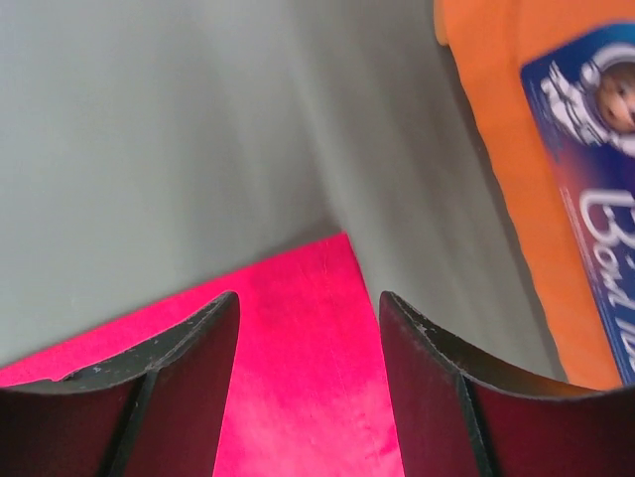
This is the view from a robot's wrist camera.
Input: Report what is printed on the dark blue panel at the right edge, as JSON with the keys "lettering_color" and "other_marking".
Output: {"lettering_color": "white", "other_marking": "a partly visible picture in white and brown"}
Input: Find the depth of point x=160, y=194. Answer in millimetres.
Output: The distance between the lens and point x=160, y=194 is 154 millimeters.
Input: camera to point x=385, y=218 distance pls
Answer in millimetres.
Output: Point x=385, y=218 is at a depth of 165 millimeters.
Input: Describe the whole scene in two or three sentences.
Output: The camera looks down at a plain grey surface, with a bright pink piece of fabric at the bottom and two dark gripper fingers over it. On the right, an orange item with a dark blue printed panel is partly in view.
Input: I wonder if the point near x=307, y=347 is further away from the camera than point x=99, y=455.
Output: yes
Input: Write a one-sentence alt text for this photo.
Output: A gripper's two dark fingers reach over bright pink fabric on a grey surface, with an orange item at the right.
